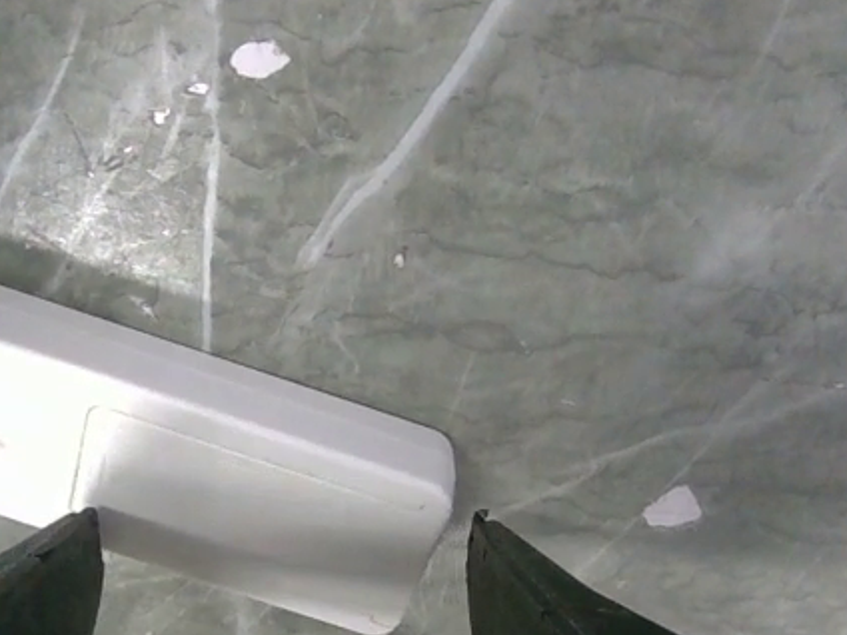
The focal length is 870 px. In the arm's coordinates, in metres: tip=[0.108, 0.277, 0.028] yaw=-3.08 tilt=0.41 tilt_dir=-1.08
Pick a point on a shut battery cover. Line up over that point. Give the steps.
Shut battery cover: at (250, 478)
Going straight down, the gripper lands at: (279, 533)
Gap right in the picture: about -0.004 m
Gap up in the picture: about 0.012 m
Picture right, in the arm's axes = (cos(yaw), sin(yaw)) = (cos(-3.08), sin(-3.08)) = (-0.998, -0.062)
Picture up, in the arm's axes = (-sin(yaw), cos(yaw)) = (0.062, -0.998)
Move = gap right * picture right + gap up * picture up = -0.004 * (-0.998, -0.062) + 0.012 * (0.062, -0.998) = (0.005, -0.012) m
New position = tip + move = (0.108, 0.277) + (0.005, -0.012) = (0.113, 0.265) m
Distance to move = sqrt(0.005^2 + (-0.012)^2) = 0.013 m
Already lined up (within 0.02 m)? 0.013 < 0.02, so yes
